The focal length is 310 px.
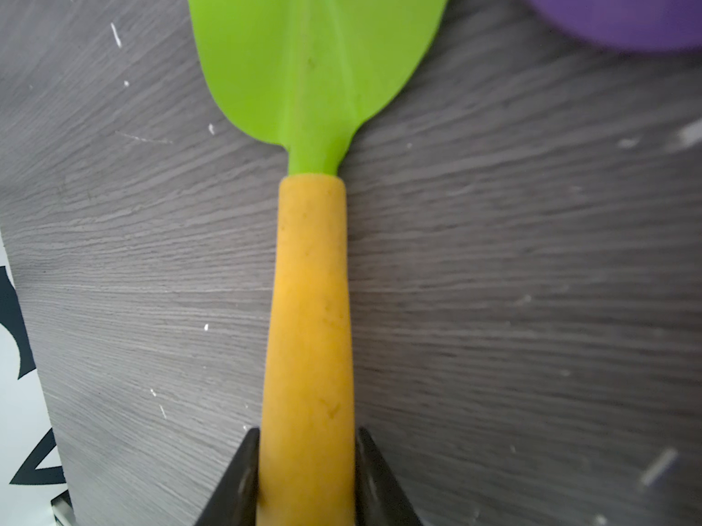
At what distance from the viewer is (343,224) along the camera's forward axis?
0.075 m

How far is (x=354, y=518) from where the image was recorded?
73 millimetres

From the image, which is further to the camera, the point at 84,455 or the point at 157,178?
the point at 84,455

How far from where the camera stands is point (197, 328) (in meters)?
0.122

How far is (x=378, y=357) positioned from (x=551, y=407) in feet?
0.124

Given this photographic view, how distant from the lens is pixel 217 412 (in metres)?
0.125

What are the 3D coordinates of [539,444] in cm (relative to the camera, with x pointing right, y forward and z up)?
(4.0, 7.2, -3.7)

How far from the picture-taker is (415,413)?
83 millimetres

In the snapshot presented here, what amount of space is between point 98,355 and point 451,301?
217 millimetres

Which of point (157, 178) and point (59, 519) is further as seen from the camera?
point (59, 519)

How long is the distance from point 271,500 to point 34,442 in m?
0.447

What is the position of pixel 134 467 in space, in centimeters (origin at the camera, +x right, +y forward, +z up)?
(-14.0, 18.0, -12.3)

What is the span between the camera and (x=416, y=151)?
7.3cm

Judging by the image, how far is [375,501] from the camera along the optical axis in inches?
2.66

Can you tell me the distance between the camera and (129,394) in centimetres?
16.5

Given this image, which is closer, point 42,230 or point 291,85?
point 291,85

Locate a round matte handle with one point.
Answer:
(307,324)

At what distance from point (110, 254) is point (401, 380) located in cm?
15.6
